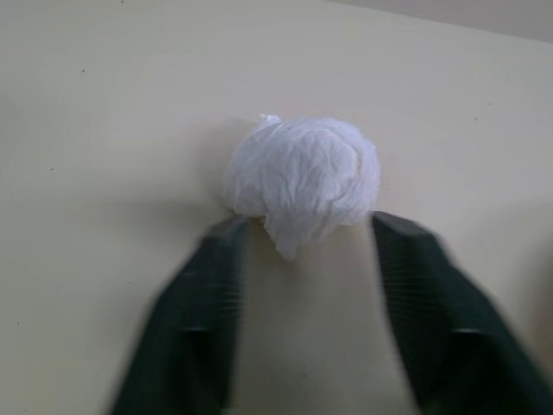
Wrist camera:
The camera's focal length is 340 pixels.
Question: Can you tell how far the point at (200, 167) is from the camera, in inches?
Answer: 5.0 inches

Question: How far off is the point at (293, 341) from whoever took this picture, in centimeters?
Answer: 8.1 centimeters

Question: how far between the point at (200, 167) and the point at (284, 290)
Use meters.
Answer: 0.057 meters

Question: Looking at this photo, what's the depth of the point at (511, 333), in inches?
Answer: 2.4 inches

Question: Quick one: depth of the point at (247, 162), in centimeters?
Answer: 10.5 centimeters

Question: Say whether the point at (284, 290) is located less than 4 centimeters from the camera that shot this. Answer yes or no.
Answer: No

